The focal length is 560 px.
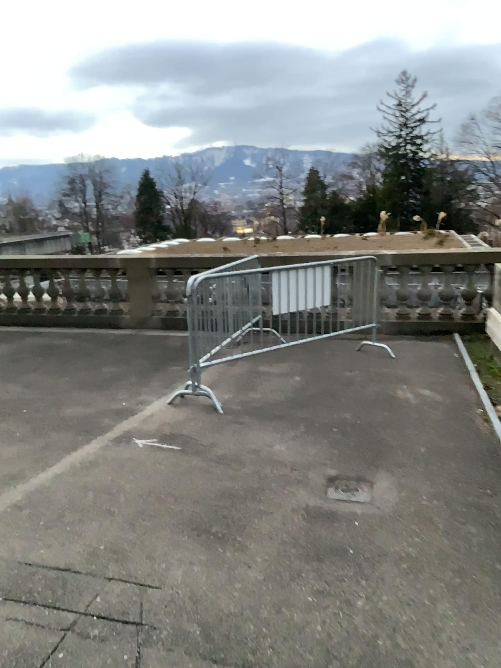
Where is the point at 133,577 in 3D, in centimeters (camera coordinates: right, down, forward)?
(-53, 115, 255)

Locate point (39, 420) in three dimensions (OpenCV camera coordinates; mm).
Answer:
(-1730, 769, 4570)

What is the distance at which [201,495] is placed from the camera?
3.28m

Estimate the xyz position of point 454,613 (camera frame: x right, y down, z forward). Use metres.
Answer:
(0.84, 1.18, 2.29)

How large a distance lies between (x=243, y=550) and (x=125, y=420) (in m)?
2.04

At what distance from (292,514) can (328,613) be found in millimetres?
792

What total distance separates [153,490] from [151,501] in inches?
4.9

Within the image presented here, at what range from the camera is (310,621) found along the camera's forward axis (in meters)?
2.27

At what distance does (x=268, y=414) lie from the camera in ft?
14.9

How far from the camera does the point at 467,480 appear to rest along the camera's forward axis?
3389 millimetres

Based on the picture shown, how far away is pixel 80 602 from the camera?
93.9 inches

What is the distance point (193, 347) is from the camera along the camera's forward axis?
4.95m

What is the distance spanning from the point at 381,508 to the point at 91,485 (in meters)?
1.74

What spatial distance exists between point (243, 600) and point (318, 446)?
167 cm

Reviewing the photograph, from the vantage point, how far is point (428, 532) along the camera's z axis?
2.88 m

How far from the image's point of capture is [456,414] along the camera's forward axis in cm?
439

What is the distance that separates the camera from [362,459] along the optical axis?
3.73 m
